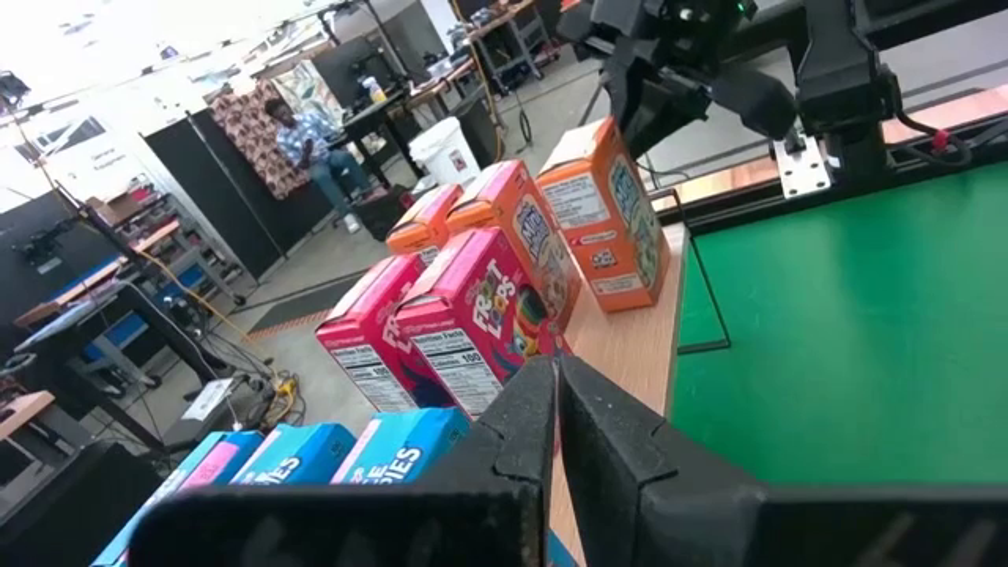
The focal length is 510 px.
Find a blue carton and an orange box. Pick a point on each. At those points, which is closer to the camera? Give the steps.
Blue carton: pixel (300, 457), depth ≈ 19.5 cm
Orange box: pixel (589, 178), depth ≈ 30.9 cm
Comparison: 19.5 < 30.9
Closer: blue carton
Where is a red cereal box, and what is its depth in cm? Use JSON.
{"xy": [474, 320], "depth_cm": 26.2}
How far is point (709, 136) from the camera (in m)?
3.079
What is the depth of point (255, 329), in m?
4.160
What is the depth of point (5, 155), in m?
3.622
